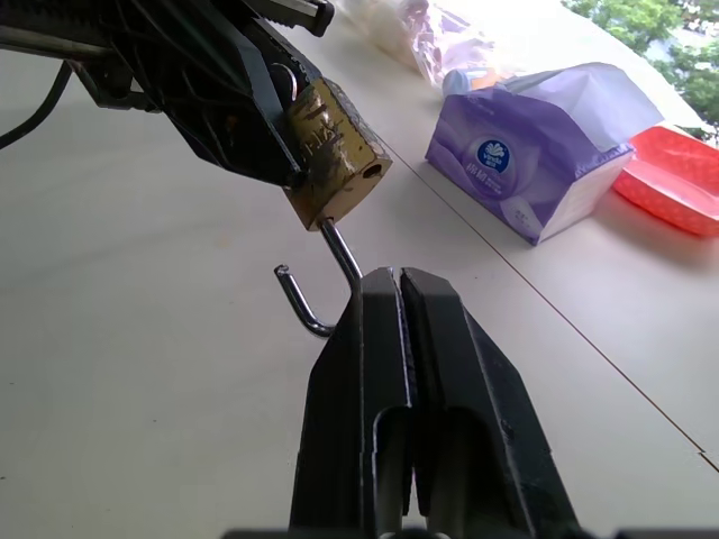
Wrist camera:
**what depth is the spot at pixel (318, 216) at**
4.6 in

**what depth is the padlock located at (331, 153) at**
4.4 in

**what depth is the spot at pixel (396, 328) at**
2.8 in

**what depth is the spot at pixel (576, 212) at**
13.3 in

